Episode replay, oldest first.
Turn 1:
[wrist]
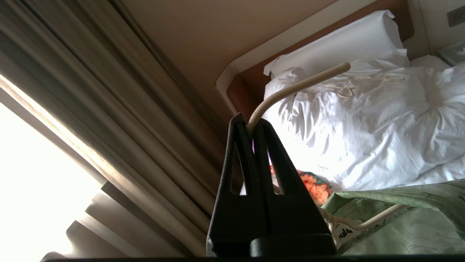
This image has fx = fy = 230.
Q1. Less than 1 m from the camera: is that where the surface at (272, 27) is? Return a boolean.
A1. False

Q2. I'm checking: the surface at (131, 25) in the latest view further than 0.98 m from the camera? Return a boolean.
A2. True

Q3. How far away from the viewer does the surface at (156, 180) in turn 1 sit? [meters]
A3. 1.7

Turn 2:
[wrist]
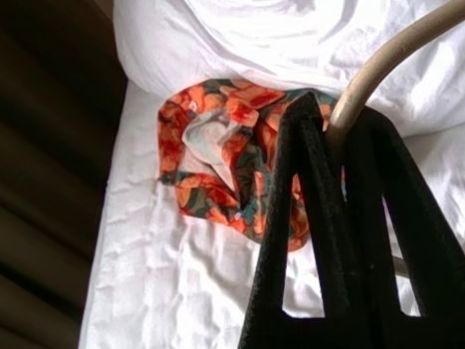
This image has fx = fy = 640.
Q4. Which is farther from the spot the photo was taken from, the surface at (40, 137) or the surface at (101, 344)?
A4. surface at (40, 137)

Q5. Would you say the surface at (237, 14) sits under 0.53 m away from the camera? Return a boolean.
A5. False

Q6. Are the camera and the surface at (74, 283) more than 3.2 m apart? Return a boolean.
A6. False

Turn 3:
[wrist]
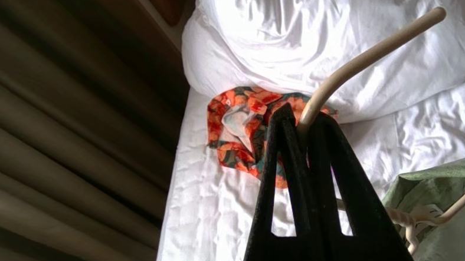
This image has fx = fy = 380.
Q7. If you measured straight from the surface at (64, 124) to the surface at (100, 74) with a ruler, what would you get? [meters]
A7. 0.3

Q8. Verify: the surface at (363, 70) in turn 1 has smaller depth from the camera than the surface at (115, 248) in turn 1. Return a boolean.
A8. True

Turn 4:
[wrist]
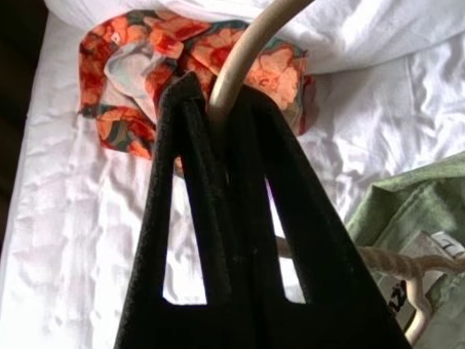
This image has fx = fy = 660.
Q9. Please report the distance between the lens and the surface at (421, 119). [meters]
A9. 0.9

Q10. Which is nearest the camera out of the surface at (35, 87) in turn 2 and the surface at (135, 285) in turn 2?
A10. surface at (135, 285) in turn 2

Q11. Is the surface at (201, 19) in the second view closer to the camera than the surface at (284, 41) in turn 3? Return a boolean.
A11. False

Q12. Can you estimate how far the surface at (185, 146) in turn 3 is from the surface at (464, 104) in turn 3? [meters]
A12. 0.8

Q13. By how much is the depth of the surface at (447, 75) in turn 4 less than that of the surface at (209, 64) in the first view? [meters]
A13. 1.1

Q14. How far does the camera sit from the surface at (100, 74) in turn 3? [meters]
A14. 1.8

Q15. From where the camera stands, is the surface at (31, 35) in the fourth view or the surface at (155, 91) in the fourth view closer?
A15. surface at (155, 91) in the fourth view

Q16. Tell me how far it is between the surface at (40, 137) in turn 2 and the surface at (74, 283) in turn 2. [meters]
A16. 0.4

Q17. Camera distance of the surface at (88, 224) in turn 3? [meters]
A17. 1.6

